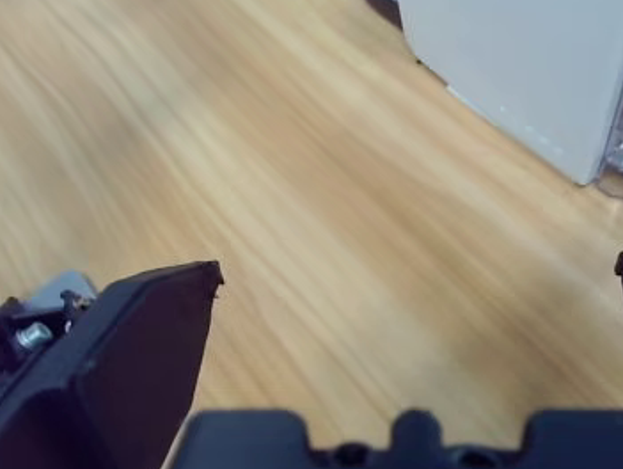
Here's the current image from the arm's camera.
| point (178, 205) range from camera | 391 millimeters |
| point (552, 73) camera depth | 264 millimeters |
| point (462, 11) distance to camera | 305 millimeters |
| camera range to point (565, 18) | 235 millimeters |
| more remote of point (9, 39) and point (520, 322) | Point (9, 39) |
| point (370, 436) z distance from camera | 270 millimeters |
